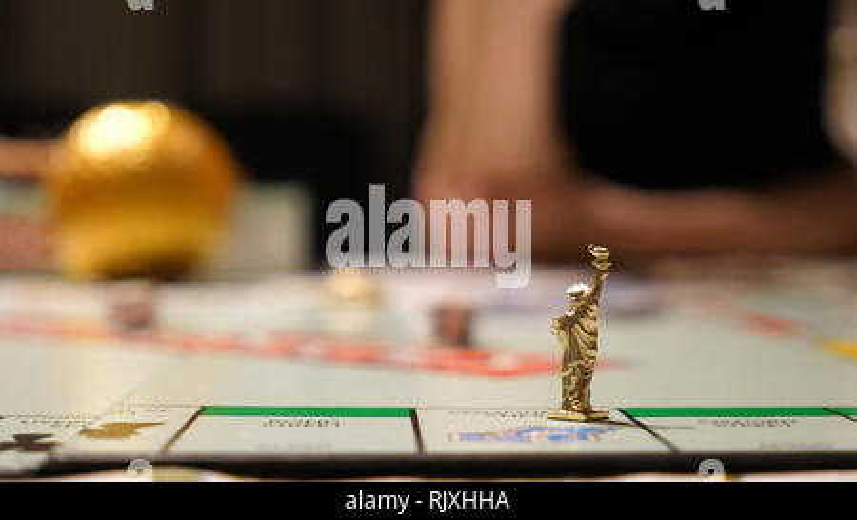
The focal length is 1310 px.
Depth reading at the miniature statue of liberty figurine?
26.0 centimeters or so.

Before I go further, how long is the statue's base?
It's about 1.2 centimeters long.

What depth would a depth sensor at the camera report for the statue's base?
Looks like 25.3 centimeters.

